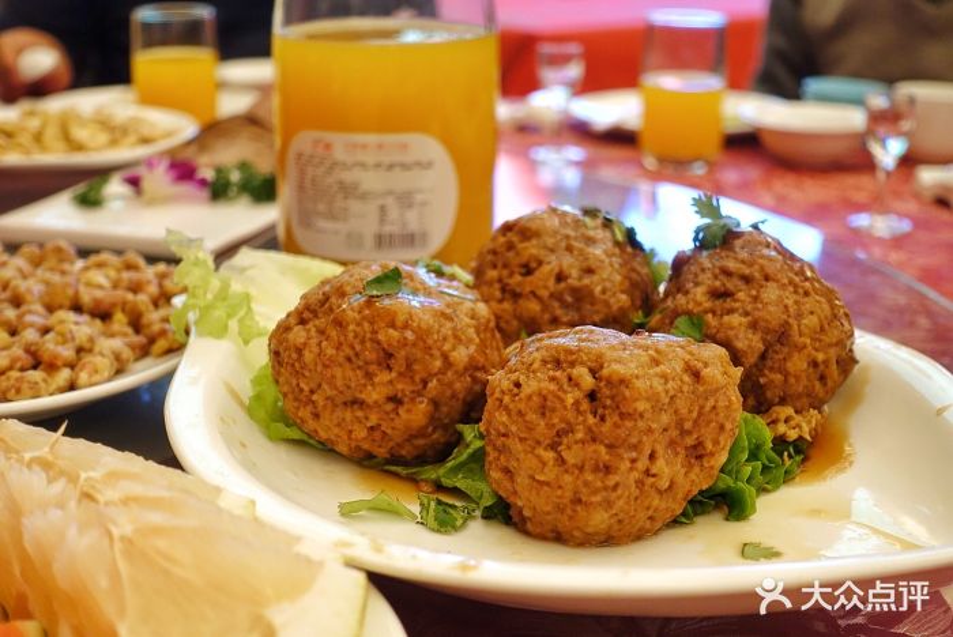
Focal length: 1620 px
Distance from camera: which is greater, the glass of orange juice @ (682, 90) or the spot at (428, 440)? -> The glass of orange juice @ (682, 90) is deeper.
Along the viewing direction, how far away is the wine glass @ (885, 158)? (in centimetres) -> Close to 116.4 cm.
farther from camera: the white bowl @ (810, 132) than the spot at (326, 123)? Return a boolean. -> true
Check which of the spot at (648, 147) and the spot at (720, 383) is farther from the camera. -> That's the spot at (648, 147).
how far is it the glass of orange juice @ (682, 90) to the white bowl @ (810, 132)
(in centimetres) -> Around 10.4 cm, point to point.
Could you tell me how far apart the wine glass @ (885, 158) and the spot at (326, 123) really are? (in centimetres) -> About 43.8 cm, straight-line.
